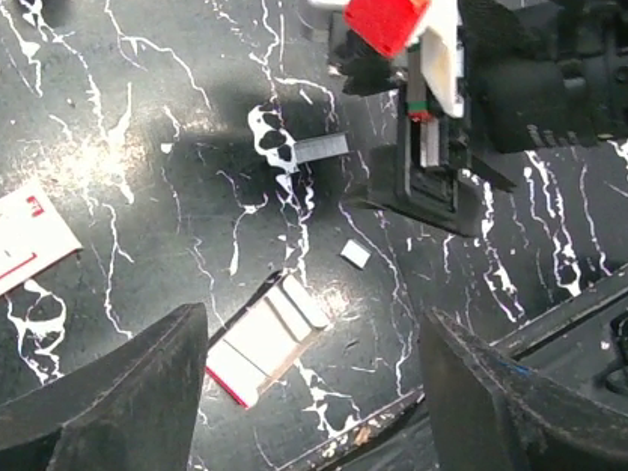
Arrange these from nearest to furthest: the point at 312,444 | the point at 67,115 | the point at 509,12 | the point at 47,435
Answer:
the point at 47,435 → the point at 509,12 → the point at 67,115 → the point at 312,444

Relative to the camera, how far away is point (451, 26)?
17.5cm

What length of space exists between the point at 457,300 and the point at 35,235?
0.858ft

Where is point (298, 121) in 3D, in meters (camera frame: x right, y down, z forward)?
(-0.009, -0.069, 0.358)

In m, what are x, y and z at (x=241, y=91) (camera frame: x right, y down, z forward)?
(-0.042, -0.084, 0.345)

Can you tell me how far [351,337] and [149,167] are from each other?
157mm

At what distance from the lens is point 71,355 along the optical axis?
0.302 meters

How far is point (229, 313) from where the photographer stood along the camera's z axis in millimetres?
336

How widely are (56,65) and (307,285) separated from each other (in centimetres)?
18.2

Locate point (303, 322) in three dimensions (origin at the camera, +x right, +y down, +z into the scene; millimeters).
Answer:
(-6, 52, 351)

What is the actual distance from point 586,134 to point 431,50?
0.260 ft

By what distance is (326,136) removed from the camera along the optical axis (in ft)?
1.197

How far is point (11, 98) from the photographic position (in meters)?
0.296

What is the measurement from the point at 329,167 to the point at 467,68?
153 mm

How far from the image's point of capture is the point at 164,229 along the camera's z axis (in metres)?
0.324

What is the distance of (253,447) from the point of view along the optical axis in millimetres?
337

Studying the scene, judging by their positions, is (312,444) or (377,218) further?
(377,218)

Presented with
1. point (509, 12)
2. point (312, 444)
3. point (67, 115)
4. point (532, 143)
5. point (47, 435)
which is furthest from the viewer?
point (312, 444)

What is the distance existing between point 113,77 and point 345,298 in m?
0.183

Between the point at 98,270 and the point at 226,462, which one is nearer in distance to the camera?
the point at 98,270

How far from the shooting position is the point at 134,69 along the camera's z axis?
32.1 centimetres

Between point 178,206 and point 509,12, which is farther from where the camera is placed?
point 178,206

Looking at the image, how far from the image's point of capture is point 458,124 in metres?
0.216
